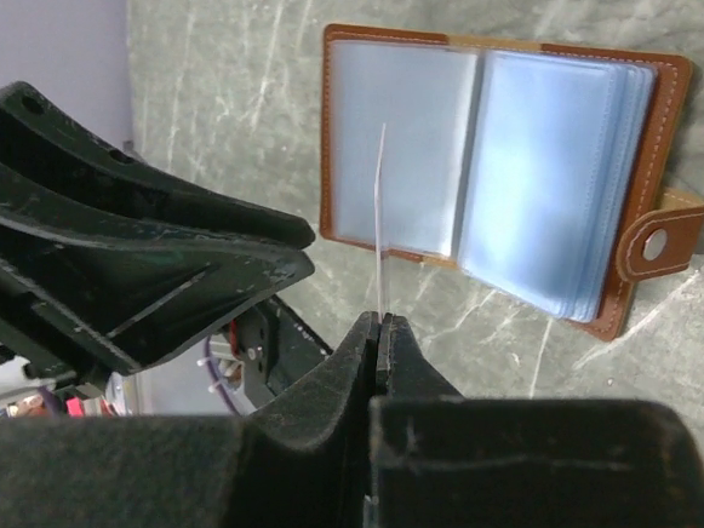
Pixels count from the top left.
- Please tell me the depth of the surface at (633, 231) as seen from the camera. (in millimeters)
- approx. 143 millimeters
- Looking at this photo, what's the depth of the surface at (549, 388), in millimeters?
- approx. 225 millimeters
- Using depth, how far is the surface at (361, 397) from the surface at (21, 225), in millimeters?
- approx. 136 millimeters
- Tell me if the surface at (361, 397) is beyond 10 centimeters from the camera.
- no
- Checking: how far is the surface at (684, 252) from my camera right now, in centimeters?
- approx. 15.2 centimeters
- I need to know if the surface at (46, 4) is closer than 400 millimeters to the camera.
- no
